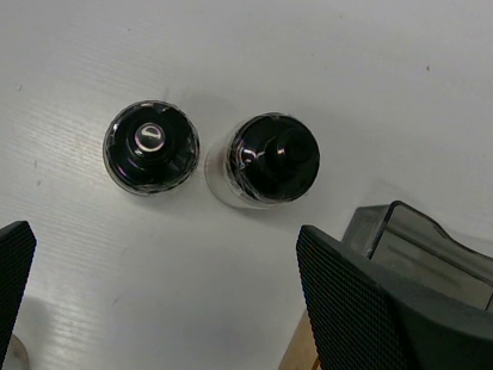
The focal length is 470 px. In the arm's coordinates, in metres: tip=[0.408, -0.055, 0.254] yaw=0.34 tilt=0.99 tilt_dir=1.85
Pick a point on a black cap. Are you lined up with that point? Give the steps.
Black cap: at (152, 140)
Spot straight below the gripper: (151, 228)
Error right in the picture ≈ -0.002 m
Error up in the picture ≈ 0.049 m
Picture right, in the arm's axes = (cos(yaw), sin(yaw)) = (cos(0.34), sin(0.34)) = (0.943, 0.333)
Picture up, in the arm's axes = (-sin(yaw), cos(yaw)) = (-0.333, 0.943)
Move = error right * picture right + error up * picture up = -0.002 * (0.943, 0.333) + 0.049 * (-0.333, 0.943) = (-0.018, 0.046) m
New position = tip + move = (0.408, -0.055) + (-0.018, 0.046) = (0.390, -0.009) m
Length of the move = sqrt((-0.018)^2 + 0.046^2) = 0.049 m
Lined up (within 0.02 m)? 0.049 >= 0.02, so no
